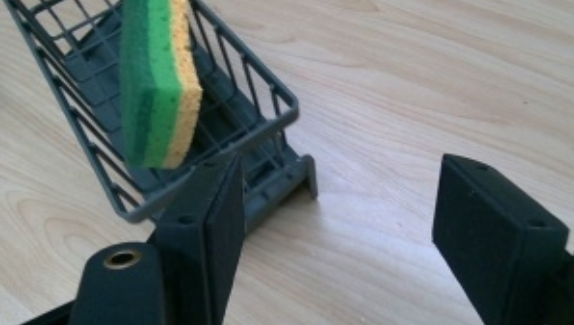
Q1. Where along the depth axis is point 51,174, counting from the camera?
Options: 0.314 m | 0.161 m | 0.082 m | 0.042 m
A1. 0.314 m

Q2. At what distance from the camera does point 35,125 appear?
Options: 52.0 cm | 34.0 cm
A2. 34.0 cm

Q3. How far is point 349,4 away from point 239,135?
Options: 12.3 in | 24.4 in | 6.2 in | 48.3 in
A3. 6.2 in

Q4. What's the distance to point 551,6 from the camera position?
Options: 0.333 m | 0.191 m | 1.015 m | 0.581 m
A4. 0.333 m

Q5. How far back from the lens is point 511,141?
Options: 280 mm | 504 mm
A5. 280 mm

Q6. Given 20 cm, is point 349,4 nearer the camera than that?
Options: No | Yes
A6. No

